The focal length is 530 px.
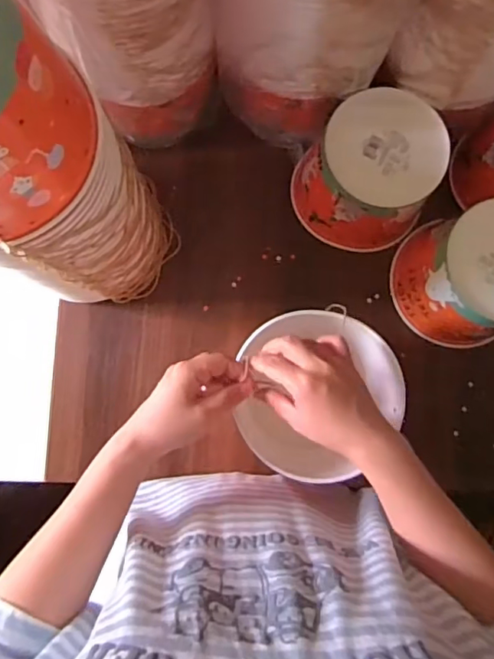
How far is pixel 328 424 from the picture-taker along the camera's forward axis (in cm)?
43.9

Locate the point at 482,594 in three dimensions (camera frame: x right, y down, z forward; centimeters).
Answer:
(17.9, 20.0, 41.2)

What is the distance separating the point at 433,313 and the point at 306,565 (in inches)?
12.92

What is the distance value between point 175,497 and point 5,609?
0.185 metres

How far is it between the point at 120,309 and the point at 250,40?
0.343 metres

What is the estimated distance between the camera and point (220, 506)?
49.0 centimetres

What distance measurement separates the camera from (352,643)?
0.993 feet

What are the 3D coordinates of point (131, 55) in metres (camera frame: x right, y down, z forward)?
(-0.101, -0.241, 0.450)

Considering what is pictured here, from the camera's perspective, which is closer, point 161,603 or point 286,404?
point 161,603

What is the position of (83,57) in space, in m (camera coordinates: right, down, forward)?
(-0.141, -0.236, 0.445)

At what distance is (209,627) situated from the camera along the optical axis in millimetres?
316

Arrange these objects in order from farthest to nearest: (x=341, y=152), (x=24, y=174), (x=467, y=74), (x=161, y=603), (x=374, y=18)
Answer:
1. (x=341, y=152)
2. (x=467, y=74)
3. (x=374, y=18)
4. (x=161, y=603)
5. (x=24, y=174)

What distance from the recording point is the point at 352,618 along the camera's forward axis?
322mm

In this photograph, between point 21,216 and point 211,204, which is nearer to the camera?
point 21,216

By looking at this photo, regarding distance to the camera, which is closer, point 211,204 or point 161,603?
point 161,603

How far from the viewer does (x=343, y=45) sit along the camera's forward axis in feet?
1.436

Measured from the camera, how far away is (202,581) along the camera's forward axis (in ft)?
1.199

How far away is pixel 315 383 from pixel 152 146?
0.380 metres

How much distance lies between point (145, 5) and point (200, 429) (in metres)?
0.340

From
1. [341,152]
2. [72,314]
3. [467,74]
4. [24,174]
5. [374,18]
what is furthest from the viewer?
[72,314]

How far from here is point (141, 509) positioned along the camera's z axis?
21.69 inches

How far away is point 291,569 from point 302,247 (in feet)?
1.307

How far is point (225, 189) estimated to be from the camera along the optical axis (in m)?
0.661
